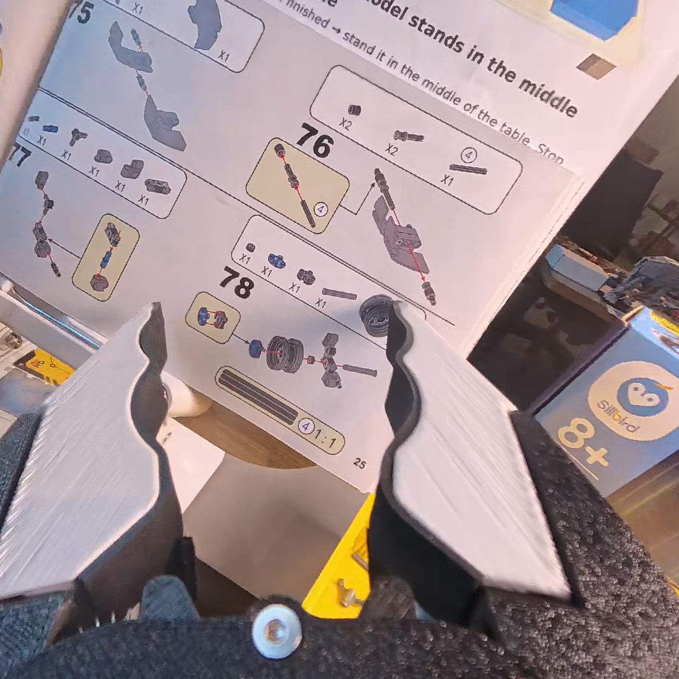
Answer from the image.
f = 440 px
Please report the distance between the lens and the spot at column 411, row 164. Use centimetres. ~15.1 cm.
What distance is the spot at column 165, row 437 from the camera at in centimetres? ~31.3 cm.
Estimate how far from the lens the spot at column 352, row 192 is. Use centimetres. ~15.2 cm.
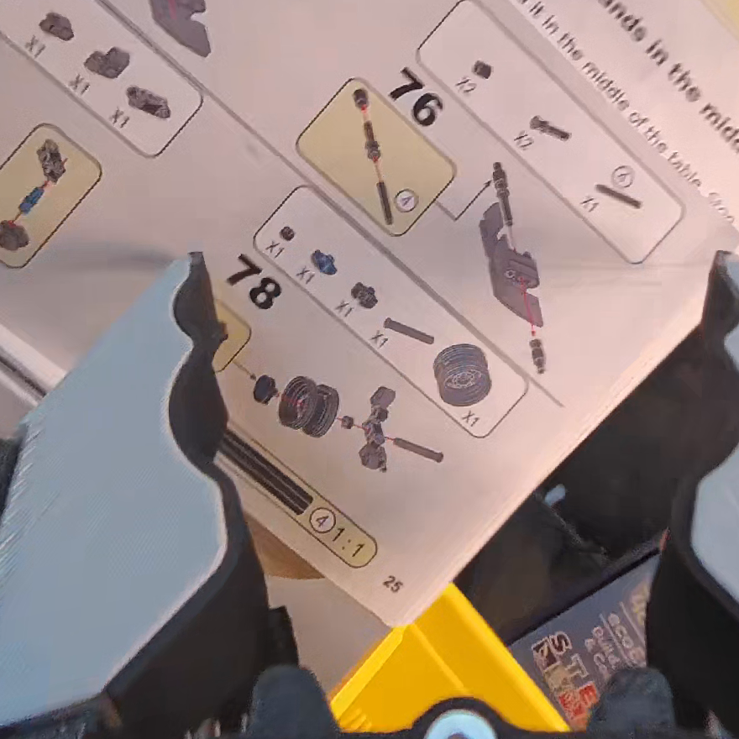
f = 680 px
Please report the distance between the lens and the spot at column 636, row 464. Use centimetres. ~191.5 cm.
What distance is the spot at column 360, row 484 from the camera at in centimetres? ~16.2 cm.
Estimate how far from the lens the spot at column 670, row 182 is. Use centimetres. ~14.6 cm.
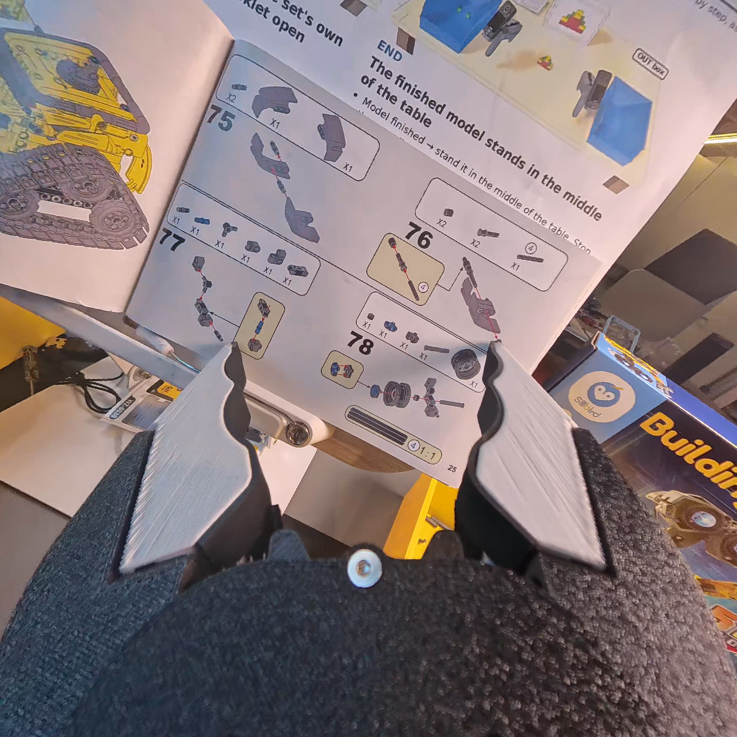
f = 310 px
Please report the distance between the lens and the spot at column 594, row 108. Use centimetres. ~12.9 cm.
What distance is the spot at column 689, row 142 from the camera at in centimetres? ~13.0 cm.
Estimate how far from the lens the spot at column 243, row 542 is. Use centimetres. ~6.8 cm.
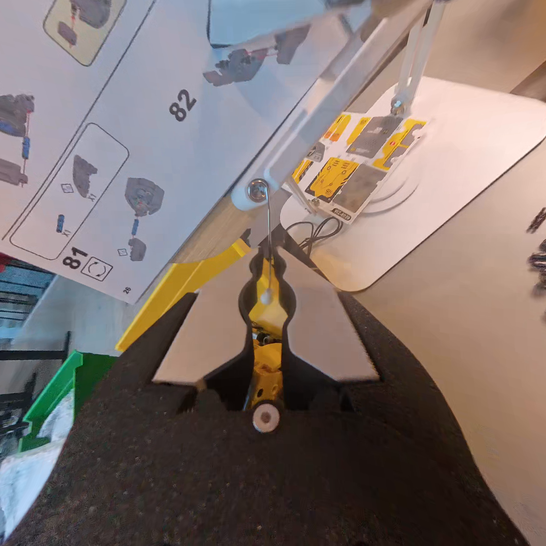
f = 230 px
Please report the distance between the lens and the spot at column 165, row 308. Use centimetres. ~28.9 cm.
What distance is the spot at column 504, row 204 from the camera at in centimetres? ~18.8 cm.
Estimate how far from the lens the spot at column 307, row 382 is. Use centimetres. ~7.0 cm.
